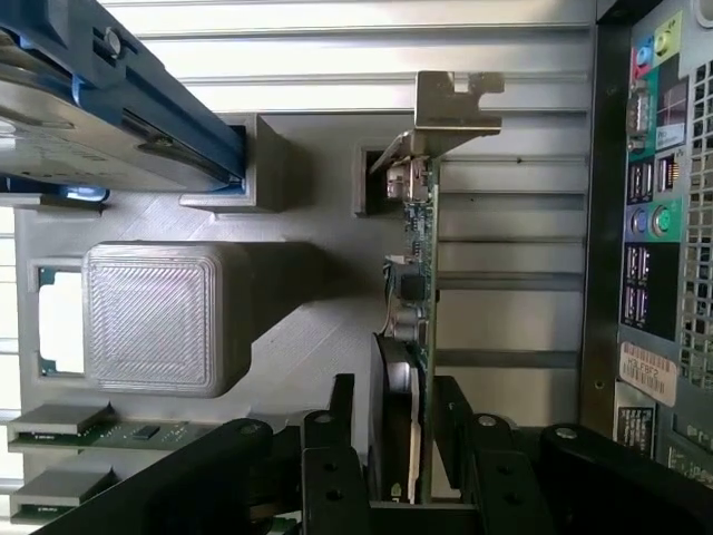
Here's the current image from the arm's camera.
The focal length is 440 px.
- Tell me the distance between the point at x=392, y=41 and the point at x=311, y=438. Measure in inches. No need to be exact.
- They're about 8 in apart.
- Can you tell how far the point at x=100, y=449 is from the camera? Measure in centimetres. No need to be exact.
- Roughly 20 cm from the viewpoint.
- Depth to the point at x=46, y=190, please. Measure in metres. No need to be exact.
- That's 0.20 m.
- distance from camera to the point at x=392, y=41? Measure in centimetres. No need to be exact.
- That's 22 cm.
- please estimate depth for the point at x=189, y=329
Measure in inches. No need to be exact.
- 3 in from the camera.
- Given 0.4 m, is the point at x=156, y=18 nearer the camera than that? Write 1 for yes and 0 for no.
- 1
